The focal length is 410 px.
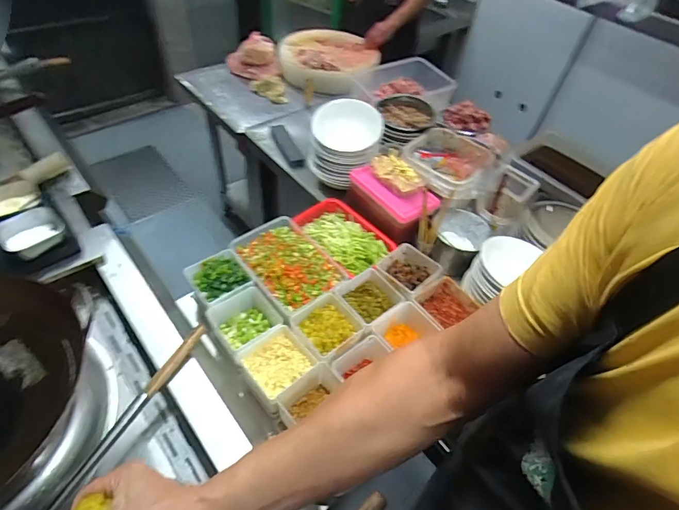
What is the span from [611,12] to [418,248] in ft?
1.89

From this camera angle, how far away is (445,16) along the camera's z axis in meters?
2.27

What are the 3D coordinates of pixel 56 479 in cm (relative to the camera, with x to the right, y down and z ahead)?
(-44.0, 35.0, 63.4)

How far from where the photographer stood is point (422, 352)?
0.40m

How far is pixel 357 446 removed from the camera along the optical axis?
374mm

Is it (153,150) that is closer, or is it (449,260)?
(449,260)

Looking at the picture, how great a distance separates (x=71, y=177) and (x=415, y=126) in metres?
0.96

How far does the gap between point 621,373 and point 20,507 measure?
2.608 feet

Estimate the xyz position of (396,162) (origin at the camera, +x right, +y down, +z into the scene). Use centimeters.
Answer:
(14.7, -23.8, 105.2)

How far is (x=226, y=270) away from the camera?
885mm

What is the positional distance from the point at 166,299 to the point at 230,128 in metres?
0.82

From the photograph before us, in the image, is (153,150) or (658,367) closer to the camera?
(658,367)

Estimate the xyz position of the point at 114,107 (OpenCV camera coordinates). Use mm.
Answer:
(-1349, -881, 2437)

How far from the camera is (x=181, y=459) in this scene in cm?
70.1

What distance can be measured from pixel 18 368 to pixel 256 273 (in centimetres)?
45.1

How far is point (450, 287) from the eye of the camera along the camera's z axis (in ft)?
2.96

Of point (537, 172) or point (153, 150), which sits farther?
point (153, 150)

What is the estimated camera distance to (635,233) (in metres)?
0.26

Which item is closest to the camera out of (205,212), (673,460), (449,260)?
(673,460)

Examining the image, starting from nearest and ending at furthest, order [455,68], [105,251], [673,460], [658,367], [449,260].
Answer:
[673,460], [658,367], [105,251], [449,260], [455,68]

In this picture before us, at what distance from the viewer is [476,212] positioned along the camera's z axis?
1.09 metres

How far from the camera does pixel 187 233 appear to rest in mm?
2170

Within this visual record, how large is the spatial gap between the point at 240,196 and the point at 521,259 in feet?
4.84
